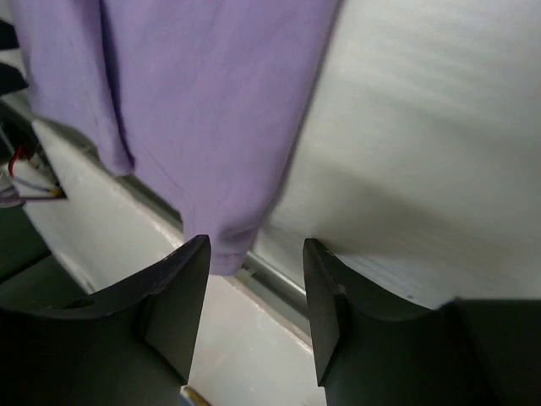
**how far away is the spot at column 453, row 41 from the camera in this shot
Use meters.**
around 0.078 m

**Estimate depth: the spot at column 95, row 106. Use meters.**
around 0.195 m

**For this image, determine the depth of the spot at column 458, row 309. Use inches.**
around 1.4 in

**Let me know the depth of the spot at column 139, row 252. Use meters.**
around 0.334 m

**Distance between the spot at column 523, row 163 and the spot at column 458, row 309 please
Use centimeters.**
around 6.8 cm

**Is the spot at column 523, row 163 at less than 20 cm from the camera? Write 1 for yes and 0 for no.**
1

